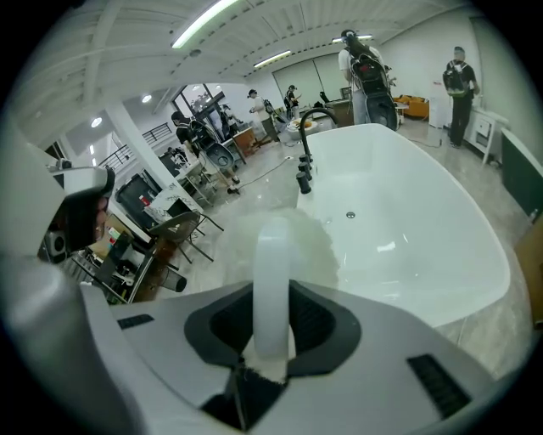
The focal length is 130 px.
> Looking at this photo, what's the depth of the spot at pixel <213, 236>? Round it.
Looks like 160 cm.
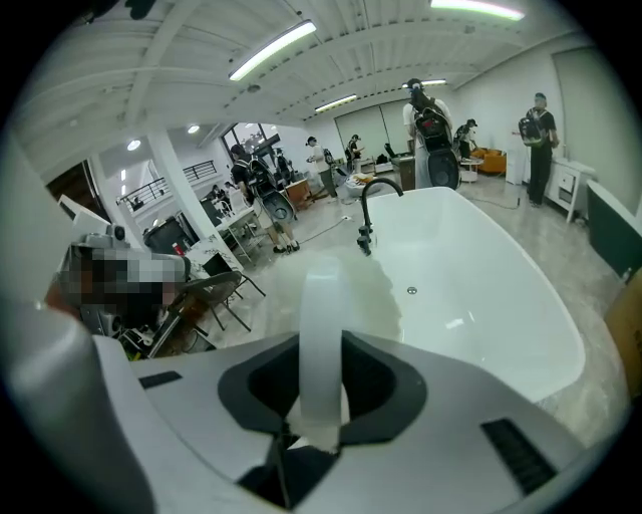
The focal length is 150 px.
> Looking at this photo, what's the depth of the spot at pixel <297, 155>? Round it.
Looks like 528 cm.
